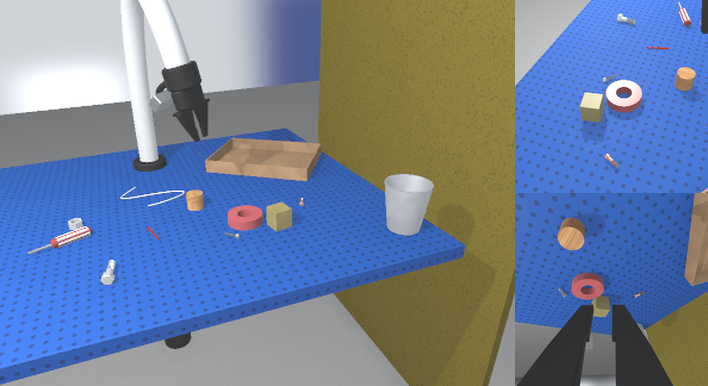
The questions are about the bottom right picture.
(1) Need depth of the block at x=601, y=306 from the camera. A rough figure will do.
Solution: 32 cm
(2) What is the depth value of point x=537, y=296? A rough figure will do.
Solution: 32 cm
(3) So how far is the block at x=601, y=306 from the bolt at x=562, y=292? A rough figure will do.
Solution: 10 cm
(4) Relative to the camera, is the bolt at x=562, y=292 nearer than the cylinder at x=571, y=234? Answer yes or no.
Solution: no
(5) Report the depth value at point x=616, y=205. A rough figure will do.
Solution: 18 cm
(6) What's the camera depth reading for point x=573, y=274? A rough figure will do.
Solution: 28 cm
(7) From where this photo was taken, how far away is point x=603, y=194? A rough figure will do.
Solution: 17 cm
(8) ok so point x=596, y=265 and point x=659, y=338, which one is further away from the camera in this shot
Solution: point x=659, y=338
